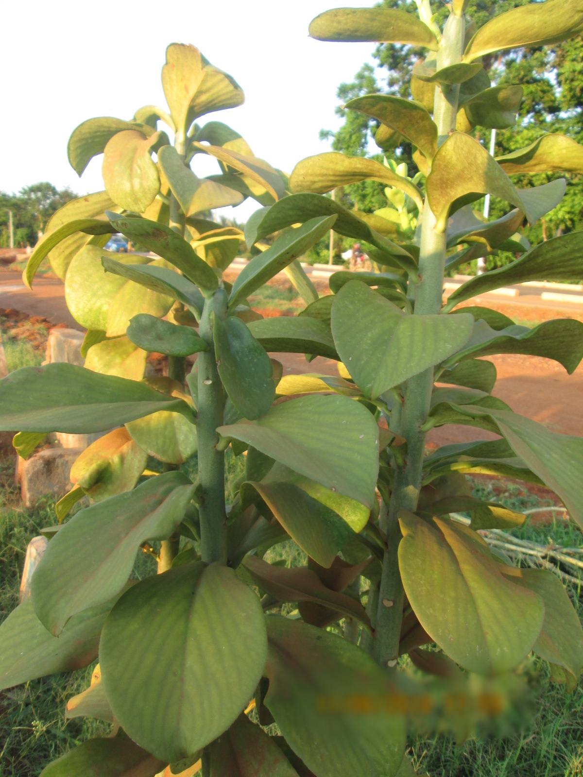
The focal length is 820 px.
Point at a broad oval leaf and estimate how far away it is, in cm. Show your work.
Pixel: (183, 657)
Opposite edges: (148, 748), (218, 564)
Size in the image = √((218 − 148)² + (748 − 564)²) = 197 px
Real size ≈ 13.8 cm
Distance = focal length × real size / size in the image = 820 × 13.8 / 197 = 57.4 cm
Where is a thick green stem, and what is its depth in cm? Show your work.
Pixel: (420, 382)
Opposite edges: (383, 662), (453, 14)
Size in the image = √((453 − 383)² + (662 − 14)²) = 652 px
Real size ≈ 55.8 cm
Distance = focal length × real size / size in the image = 820 × 55.8 / 652 = 70.2 cm
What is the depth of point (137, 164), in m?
0.757
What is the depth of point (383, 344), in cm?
59.7
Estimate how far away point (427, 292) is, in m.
0.698
